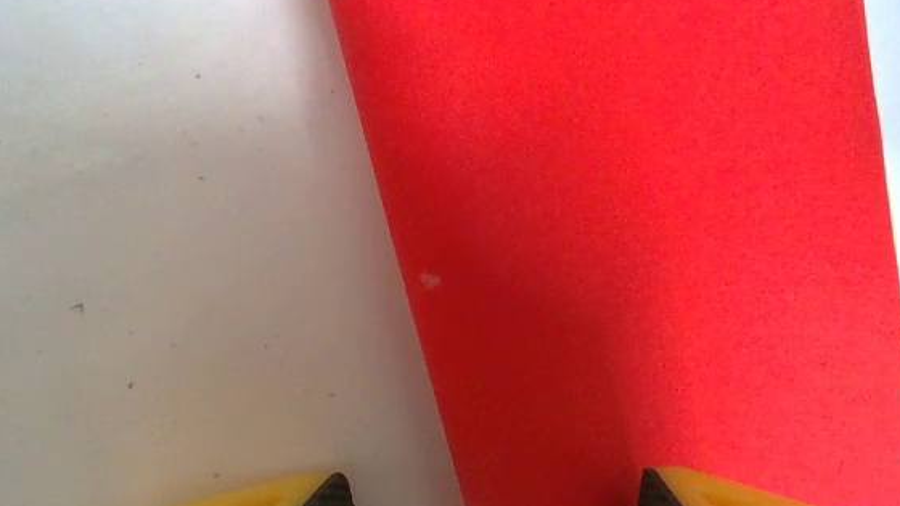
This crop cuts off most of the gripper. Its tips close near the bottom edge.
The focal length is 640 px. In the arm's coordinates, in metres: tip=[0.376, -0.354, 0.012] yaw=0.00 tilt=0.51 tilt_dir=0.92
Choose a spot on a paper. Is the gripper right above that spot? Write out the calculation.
Paper: pixel (616, 244)
Spot straight below the gripper: (491, 495)
Error right in the image ~ 0.020 m
Error up in the image ~ 0.036 m
Image right, in the arm's axes = (cos(yaw), sin(yaw)) = (cos(0.00), sin(0.00)) = (1.000, 0.000)
Image up, in the arm's axes = (-sin(yaw), cos(yaw)) = (0.000, 1.000)
Move = error right * image right + error up * image up = 0.020 * (1.000, 0.000) + 0.036 * (0.000, 1.000) = (0.020, 0.036) m
New position = tip + move = (0.376, -0.354) + (0.020, 0.036) = (0.396, -0.318) m
Distance to move = sqrt(0.020**2 + 0.036**2) = 0.041 m
Lined up (within 0.02 m)? 0.041 >= 0.02, so no
